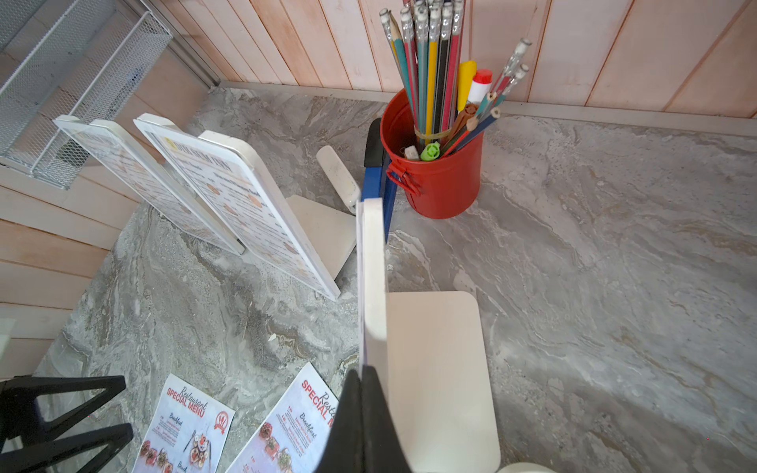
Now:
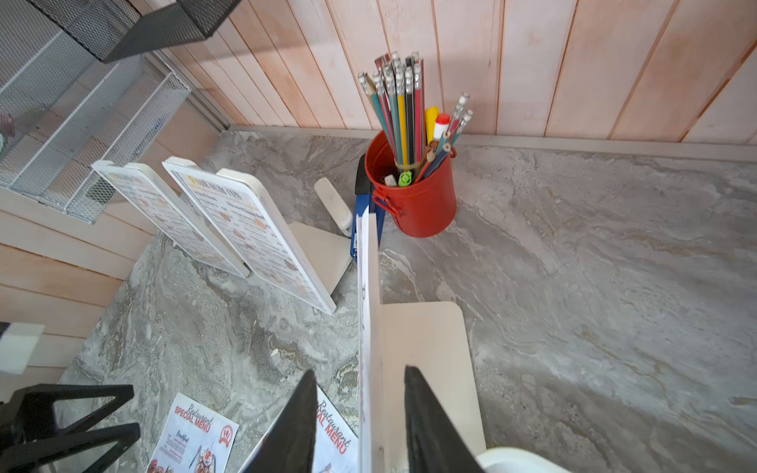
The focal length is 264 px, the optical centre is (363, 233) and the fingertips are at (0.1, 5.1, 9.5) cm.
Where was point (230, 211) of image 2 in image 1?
[219, 184]
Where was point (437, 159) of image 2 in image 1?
[480, 127]
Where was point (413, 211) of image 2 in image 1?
[434, 190]
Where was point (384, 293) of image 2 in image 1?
[394, 280]
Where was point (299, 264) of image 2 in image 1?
[299, 246]
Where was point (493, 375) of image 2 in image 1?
[515, 377]
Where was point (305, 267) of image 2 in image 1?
[306, 249]
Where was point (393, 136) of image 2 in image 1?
[417, 97]
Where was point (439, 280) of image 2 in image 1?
[456, 269]
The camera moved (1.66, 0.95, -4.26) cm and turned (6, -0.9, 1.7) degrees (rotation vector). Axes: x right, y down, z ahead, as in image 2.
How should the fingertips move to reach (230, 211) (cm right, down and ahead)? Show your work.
Same point in image 1: (219, 184)
Lens distortion: small
With the camera's turn undone = (219, 184) rotated by (-6, 0.9, -1.7) degrees = (225, 217)
Shift in y = 217 − 211 = 6 px, too small to triangulate
Depth by eye ≈ 28.7 cm
Right of the camera ≈ -14.4 cm
Down from the camera ≈ -2.2 cm
Offset = (right, down, depth) − fingertips = (-14.4, -2.2, 28.7) − (0.1, 5.1, 9.5) = (-14.5, -7.3, 19.2) cm
Would the fingertips close on that exact spot? no
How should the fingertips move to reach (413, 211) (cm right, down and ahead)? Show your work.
Same point in image 1: (434, 190)
Lens distortion: small
With the camera's turn undone = (434, 190) rotated by (-6, 0.9, -1.7) degrees = (437, 216)
Shift in x = 437 − 413 = 24 px
Pixels from centre = 437 − 363 = 74 px
Depth = (focal length × move right − pixels from centre × move ahead) ÷ shift = (264 × 1.66 − 74 × (-4.26)) ÷ 24 = (438.24 − (-315.24)) ÷ 24 = 753.48 ÷ 24 = 31.4 cm
Right of the camera ≈ 6.0 cm
Down from the camera ≈ -2.4 cm
Offset = (right, down, depth) − fingertips = (6.0, -2.4, 31.4) − (0.1, 5.1, 9.5) = (5.9, -7.5, 21.9) cm
Would the fingertips close on that exact spot? no
